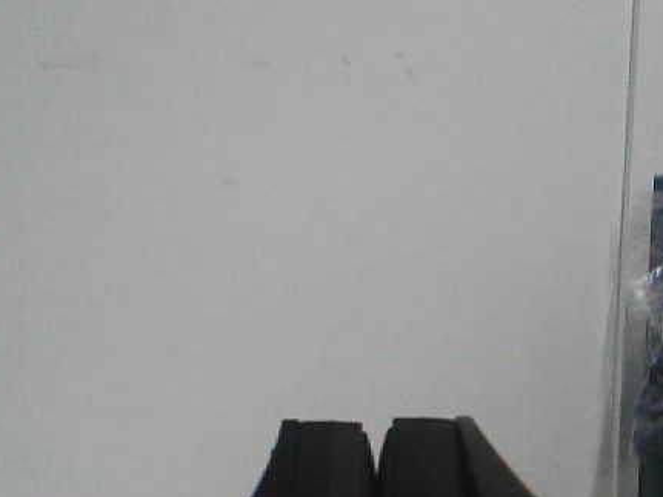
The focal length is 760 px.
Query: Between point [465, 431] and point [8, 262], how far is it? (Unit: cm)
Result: About 74.4 centimetres
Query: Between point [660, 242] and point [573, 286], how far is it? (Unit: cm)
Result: About 9.7 centimetres
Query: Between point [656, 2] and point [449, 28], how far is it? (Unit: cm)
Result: About 21.6 centimetres
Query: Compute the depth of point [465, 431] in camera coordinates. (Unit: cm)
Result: About 10.9 centimetres
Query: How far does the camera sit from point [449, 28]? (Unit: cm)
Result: About 77.6 centimetres
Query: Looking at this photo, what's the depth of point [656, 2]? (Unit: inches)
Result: About 30.6 inches
